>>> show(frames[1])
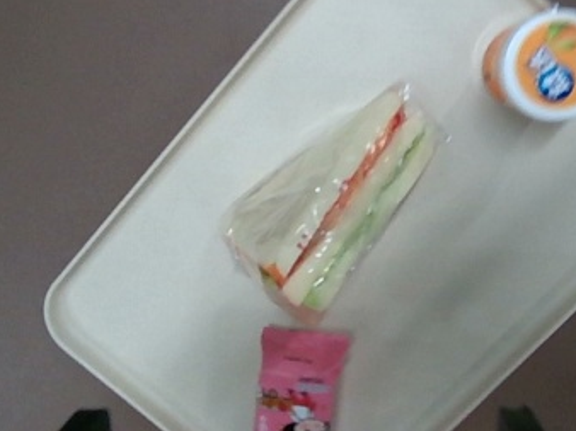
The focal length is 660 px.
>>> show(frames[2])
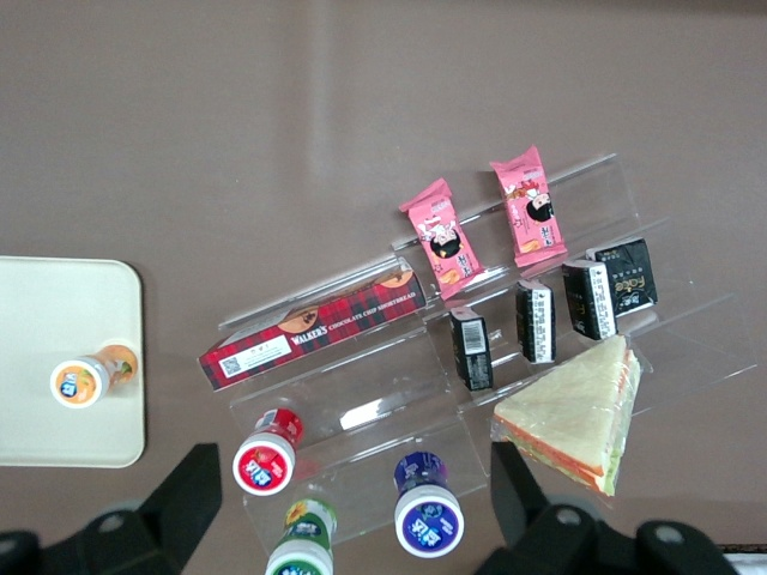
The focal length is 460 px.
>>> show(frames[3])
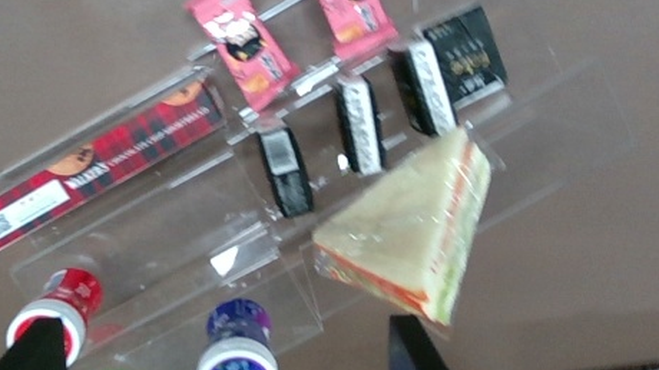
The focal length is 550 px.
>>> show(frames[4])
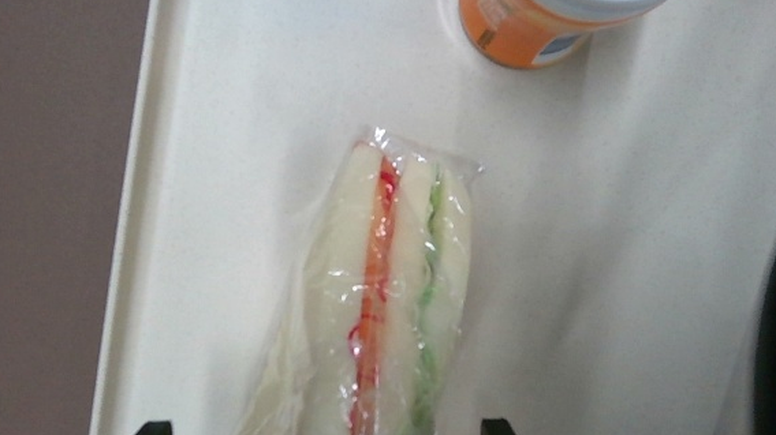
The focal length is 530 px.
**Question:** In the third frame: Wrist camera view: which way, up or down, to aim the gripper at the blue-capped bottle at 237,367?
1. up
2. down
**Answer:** 2

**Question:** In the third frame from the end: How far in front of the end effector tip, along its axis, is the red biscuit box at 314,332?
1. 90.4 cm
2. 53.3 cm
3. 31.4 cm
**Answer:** 3

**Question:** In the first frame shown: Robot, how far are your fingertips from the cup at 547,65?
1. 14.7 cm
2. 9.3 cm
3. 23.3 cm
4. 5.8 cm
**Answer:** 3

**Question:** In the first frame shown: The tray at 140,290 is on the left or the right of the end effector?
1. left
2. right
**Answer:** 1

